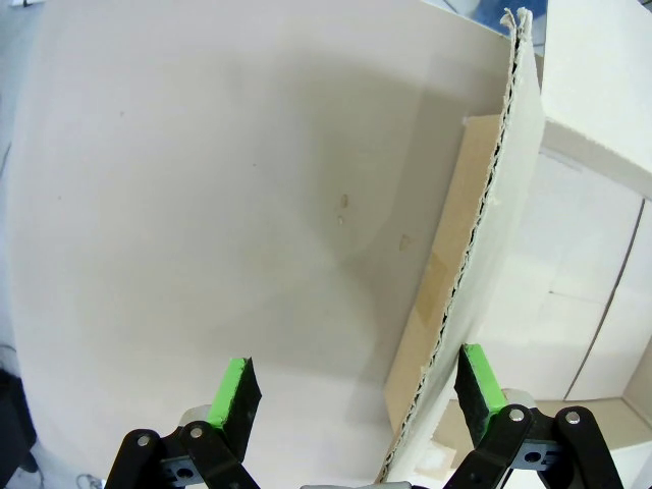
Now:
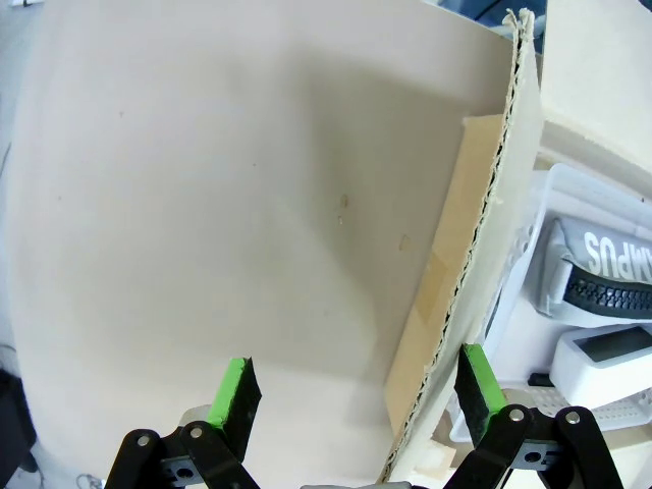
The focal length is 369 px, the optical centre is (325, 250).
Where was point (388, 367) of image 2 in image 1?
[388, 367]
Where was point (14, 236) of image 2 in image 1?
[14, 236]
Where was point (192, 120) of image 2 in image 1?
[191, 120]
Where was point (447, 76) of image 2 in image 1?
[448, 77]
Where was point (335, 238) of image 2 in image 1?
[335, 239]
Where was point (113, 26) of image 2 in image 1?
[112, 26]
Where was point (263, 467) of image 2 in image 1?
[263, 467]
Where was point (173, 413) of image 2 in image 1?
[173, 413]
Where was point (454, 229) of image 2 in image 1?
[455, 230]
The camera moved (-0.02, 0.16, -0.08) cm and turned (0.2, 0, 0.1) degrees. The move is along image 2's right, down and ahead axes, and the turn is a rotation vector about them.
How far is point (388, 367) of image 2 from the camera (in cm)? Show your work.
In image 1: (388, 367)
Lens distortion: small
Corrected for the turn = (388, 367) rotated by (-0.2, 0, -0.1) degrees = (388, 368)
Disparity in y = 368 - 367 = 1 px, too small to triangulate
Depth by eye ≈ 32.0 cm
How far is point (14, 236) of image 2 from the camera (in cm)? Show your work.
In image 1: (14, 236)
Lens distortion: too large to triangulate
Depth by eye ≈ 27.1 cm
